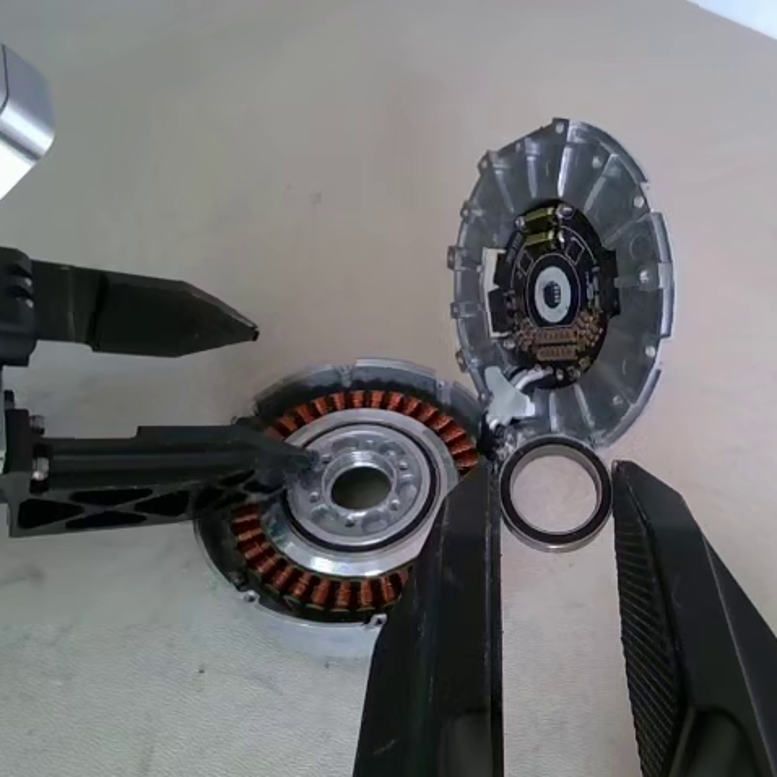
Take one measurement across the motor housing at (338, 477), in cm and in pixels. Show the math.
Actual size ~ 8.6 cm
Endpoints: (262, 612), (404, 362)
Size in the image = sqrt((404 - 262)**2 + (612 - 362)**2) = 288 px
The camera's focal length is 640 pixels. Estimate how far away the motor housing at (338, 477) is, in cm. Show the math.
Distance from the camera = focal length * actual size / size in the image = 640 * 8.6 / 288 = 19.1 cm
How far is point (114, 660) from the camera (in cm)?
16.1
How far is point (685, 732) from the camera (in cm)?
6.1
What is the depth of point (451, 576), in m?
0.073
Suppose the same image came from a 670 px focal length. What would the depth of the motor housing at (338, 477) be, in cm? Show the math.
Distance from the camera = focal length * actual size / size in the image = 670 * 8.6 / 288 = 20.0 cm
